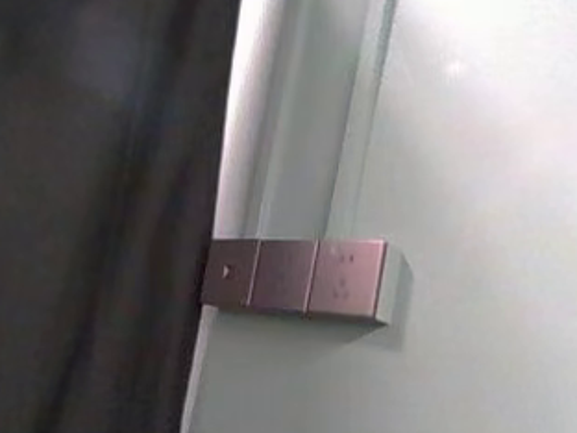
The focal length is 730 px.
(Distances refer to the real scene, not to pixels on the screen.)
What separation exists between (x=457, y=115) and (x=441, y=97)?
0.033m

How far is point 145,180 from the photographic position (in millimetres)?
921

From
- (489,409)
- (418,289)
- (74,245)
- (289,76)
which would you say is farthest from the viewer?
(289,76)

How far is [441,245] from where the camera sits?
2.609 ft

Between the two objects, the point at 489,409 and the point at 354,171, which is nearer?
the point at 489,409

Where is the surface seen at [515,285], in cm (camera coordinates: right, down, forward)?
(22.2, 7.0, 73.7)

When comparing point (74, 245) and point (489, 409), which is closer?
point (489, 409)

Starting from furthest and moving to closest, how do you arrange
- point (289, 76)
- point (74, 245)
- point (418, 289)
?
point (289, 76) → point (74, 245) → point (418, 289)

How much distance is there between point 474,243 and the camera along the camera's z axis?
2.541 ft

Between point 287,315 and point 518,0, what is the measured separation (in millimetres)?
428

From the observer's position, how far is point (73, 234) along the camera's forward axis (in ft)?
2.852

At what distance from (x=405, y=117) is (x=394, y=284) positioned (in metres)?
0.198

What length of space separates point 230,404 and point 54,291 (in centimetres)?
25.9

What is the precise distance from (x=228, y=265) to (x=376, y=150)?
22.8 cm

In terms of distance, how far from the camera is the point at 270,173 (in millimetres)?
958

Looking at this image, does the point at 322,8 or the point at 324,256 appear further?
the point at 322,8

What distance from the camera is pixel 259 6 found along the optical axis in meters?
1.031

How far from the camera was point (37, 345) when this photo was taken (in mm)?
840

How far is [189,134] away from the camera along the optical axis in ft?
3.143

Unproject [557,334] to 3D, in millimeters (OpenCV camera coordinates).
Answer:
(252, 111, 699)

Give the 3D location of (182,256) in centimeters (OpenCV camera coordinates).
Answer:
(-13.7, 5.2, 93.2)

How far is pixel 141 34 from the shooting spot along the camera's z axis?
0.935m

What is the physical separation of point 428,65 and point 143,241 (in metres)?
0.399
